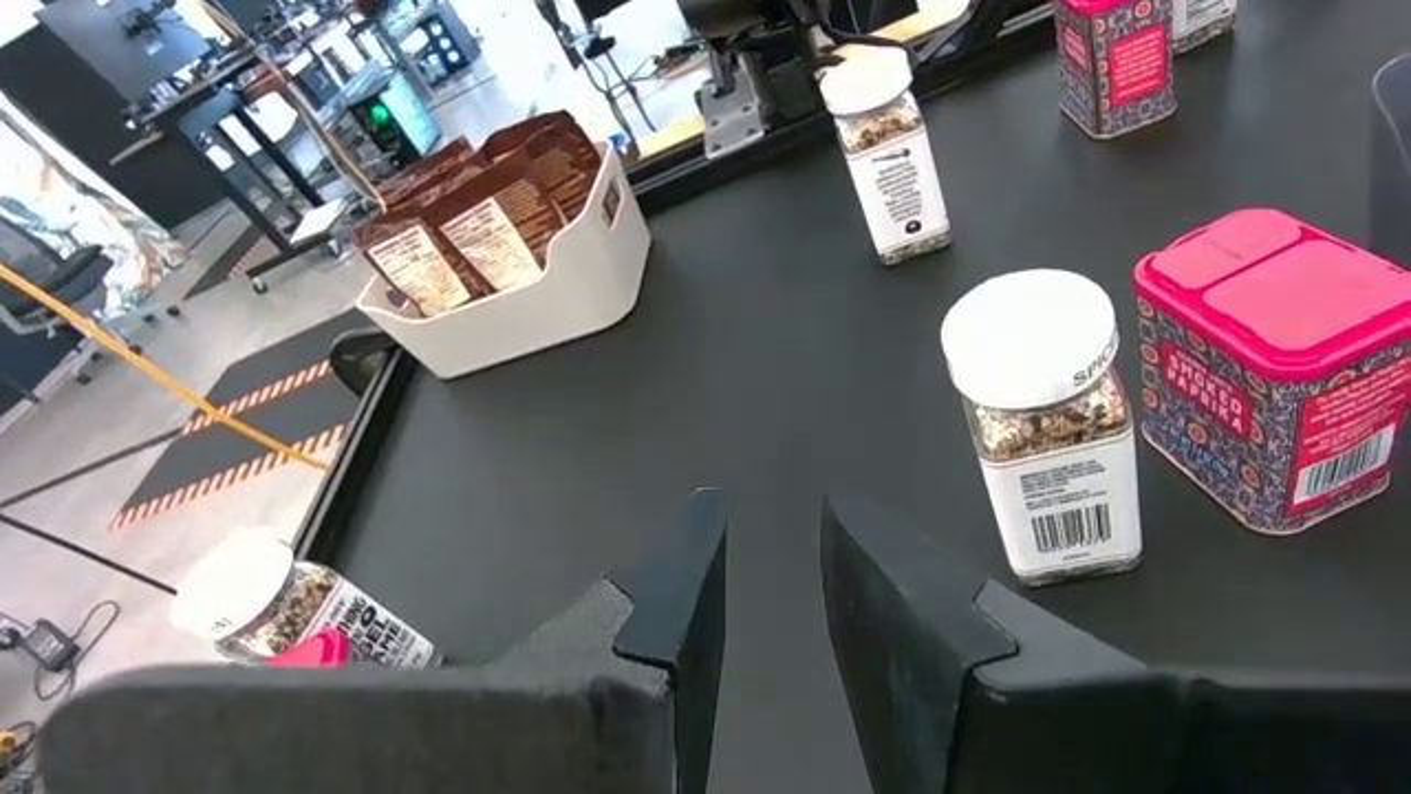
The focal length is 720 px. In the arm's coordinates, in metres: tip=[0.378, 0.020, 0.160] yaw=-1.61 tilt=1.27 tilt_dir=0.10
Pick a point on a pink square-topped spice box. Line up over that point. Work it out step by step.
Pink square-topped spice box: pixel (1271, 305)
Spot straight below the gripper: below the picture
Offset right in the picture ~ 0.125 m
Offset up in the picture ~ 0.097 m
Picture right, in the arm's axes = (cos(yaw), sin(yaw)) = (cos(-1.61), sin(-1.61)) = (-0.039, -0.999)
Picture up, in the arm's axes = (-sin(yaw), cos(yaw)) = (0.999, -0.039)
Move = offset right * picture right + offset up * picture up = 0.125 * (-0.039, -0.999) + 0.097 * (0.999, -0.039) = (0.092, -0.129) m
Goal = tip + move = (0.378, 0.020) + (0.092, -0.129) = (0.470, -0.109) m
Length of the move = sqrt(0.092**2 + (-0.129)**2) = 0.158 m
Already lined up (within 0.02 m)? 0.158 >= 0.02, so no
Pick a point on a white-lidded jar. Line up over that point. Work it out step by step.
White-lidded jar: pixel (261, 598)
Spot straight below the gripper: below the picture
Offset right in the picture ~ -0.228 m
Offset up in the picture ~ 0.092 m
Picture right, in the arm's axes = (cos(yaw), sin(yaw)) = (cos(-1.61), sin(-1.61)) = (-0.039, -0.999)
Picture up, in the arm's axes = (-sin(yaw), cos(yaw)) = (0.999, -0.039)
Move = offset right * picture right + offset up * picture up = -0.228 * (-0.039, -0.999) + 0.092 * (0.999, -0.039) = (0.101, 0.224) m
Goal = tip + move = (0.378, 0.020) + (0.101, 0.224) = (0.479, 0.244) m
Length of the move = sqrt(0.101**2 + 0.224**2) = 0.246 m
Already lined up (within 0.02 m)? 0.246 >= 0.02, so no
